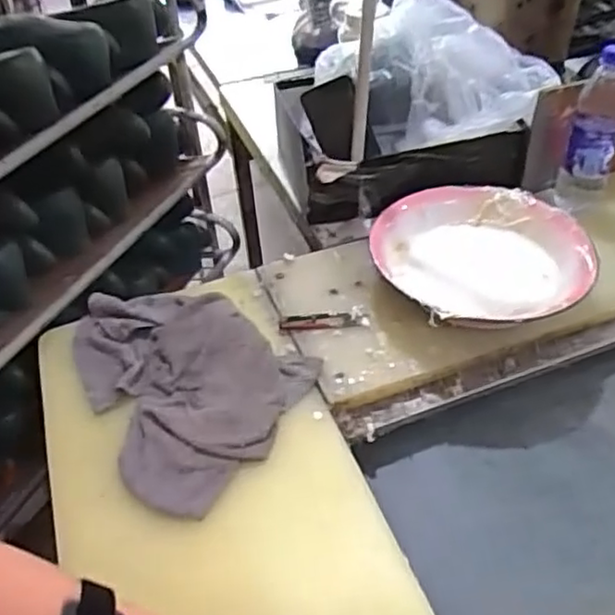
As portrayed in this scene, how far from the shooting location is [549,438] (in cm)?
70.7

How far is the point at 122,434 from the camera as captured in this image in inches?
26.60

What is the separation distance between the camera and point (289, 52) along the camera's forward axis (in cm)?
144.6

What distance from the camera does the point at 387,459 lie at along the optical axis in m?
0.703

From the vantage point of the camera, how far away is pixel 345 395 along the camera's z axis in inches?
27.29

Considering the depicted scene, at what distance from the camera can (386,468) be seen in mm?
696

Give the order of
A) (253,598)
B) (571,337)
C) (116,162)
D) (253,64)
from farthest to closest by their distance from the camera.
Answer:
(253,64), (116,162), (571,337), (253,598)

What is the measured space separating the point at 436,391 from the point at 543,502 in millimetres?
146

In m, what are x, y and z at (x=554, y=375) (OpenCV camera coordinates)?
(0.283, 0.078, 0.761)

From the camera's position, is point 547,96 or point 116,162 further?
point 116,162

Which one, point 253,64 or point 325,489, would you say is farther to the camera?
point 253,64

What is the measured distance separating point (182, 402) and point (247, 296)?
0.176 m

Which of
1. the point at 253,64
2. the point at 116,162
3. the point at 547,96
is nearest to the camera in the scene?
the point at 547,96

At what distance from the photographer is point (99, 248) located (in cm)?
94.2

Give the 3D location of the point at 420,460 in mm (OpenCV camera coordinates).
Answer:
(118, 158, 701)

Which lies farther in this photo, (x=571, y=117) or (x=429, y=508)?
(x=571, y=117)

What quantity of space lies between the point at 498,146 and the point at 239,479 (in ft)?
1.756

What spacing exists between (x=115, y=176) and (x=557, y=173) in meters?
0.627

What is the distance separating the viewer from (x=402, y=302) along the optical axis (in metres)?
0.754

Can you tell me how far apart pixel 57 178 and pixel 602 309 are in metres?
0.715

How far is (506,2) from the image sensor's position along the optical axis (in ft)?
3.053

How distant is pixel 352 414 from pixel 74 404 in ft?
0.962

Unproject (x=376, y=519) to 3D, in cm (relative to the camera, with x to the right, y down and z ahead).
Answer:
(5.9, 18.0, 57.9)
